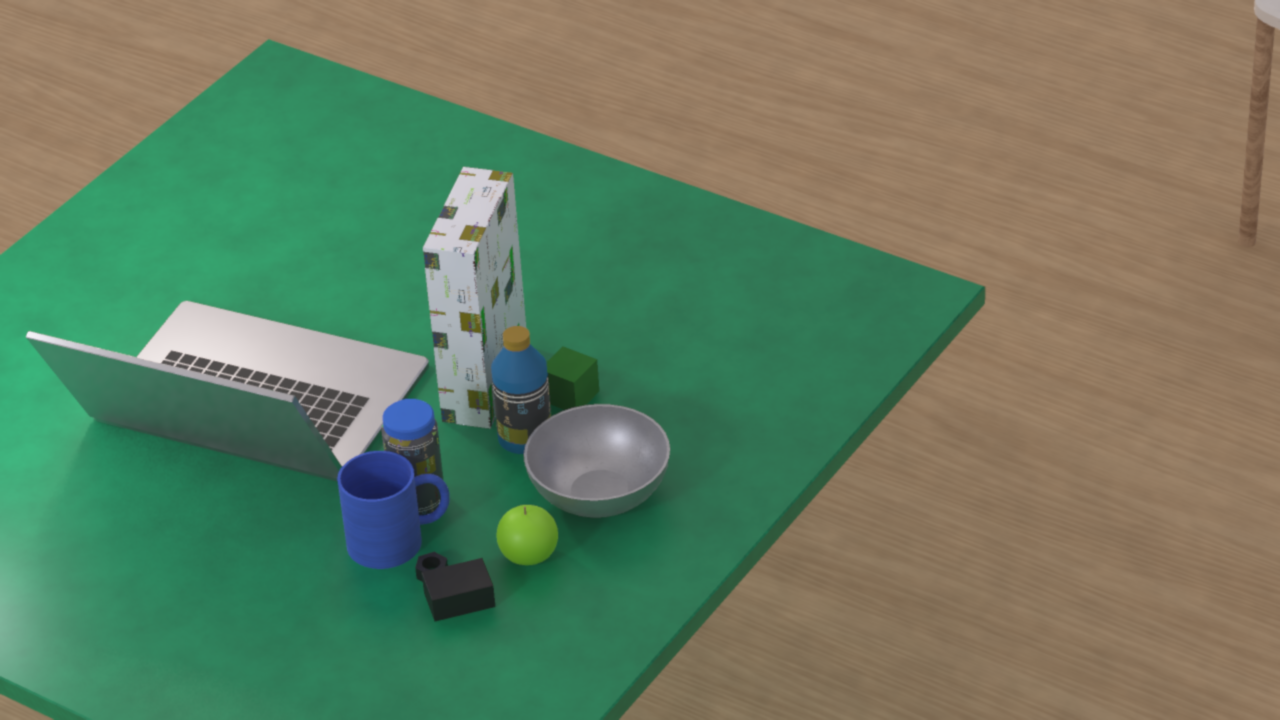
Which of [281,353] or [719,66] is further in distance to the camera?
[719,66]

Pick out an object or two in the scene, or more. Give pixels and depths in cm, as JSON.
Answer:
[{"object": "bowl", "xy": [597, 459], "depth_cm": 381.4}, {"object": "cube", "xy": [572, 379], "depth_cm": 386.2}]

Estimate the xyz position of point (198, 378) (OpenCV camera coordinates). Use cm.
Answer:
(-48.2, 2.0, 366.5)

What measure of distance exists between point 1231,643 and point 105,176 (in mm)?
1677

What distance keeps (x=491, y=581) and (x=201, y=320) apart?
24.36 inches

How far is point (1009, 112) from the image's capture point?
18.631 ft

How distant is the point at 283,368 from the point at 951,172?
1877 mm

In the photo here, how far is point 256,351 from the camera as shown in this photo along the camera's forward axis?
398.6 centimetres

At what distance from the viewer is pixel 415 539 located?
3.705 metres

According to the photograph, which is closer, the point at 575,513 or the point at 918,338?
the point at 575,513

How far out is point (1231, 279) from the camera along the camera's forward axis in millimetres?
5303

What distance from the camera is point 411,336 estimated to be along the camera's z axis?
401.4 centimetres

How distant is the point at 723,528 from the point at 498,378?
306mm

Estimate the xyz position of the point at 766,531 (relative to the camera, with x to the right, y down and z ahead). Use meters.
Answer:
(0.140, 0.190, 3.720)

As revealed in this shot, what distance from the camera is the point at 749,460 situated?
381.2 cm

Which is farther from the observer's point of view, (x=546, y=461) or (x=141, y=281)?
(x=141, y=281)

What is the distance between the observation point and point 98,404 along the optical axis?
3863 millimetres

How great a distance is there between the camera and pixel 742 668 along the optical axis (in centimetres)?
468.3
